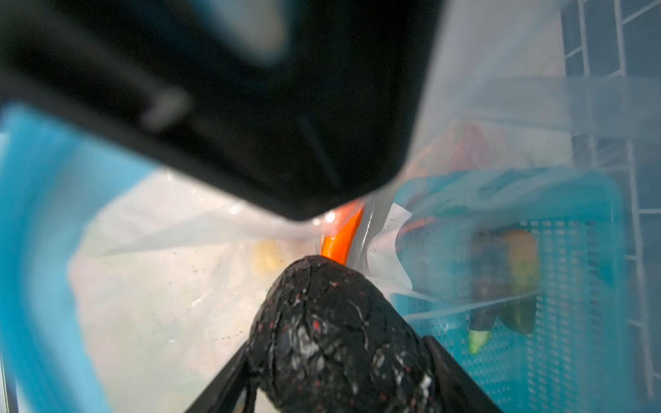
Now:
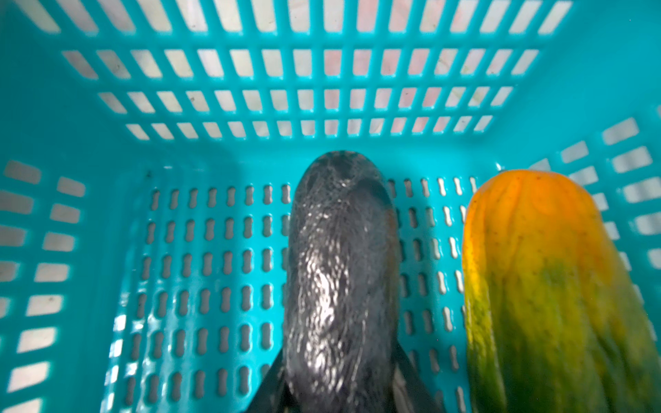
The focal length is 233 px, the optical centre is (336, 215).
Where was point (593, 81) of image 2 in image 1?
[543, 210]
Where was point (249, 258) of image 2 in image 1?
[428, 253]
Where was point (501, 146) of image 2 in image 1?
[513, 214]
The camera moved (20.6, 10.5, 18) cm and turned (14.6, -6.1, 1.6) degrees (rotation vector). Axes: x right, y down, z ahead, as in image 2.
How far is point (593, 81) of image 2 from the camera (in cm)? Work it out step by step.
Match in image 1: (543, 210)
Lens distortion: small
With the camera's turn undone = (543, 210) rotated by (-14.6, 6.1, -1.6) degrees = (599, 266)
Disparity in y = 266 - 81 = 185 px
Pixels from centre = 266 - 215 = 51 px
Depth = (focal length * move down - pixels from centre * move ahead) / disparity = (233 * 10.5 - 51 * 18) / 185 = (2446.5 - 918) / 185 = 1528.5 / 185 = 8.3 cm
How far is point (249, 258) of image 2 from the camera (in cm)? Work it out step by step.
Match in image 1: (428, 253)
Lens distortion: small
With the camera's turn undone = (428, 253) rotated by (-14.6, 6.1, -1.6) degrees = (469, 319)
Disparity in x = 469 - 249 = 220 px
Pixels from centre = 469 - 336 = 133 px
Depth = (focal length * move right - pixels from centre * move ahead) / disparity = (233 * 20.6 - 133 * 18) / 220 = (4799.8 - 2394) / 220 = 2405.8 / 220 = 10.9 cm
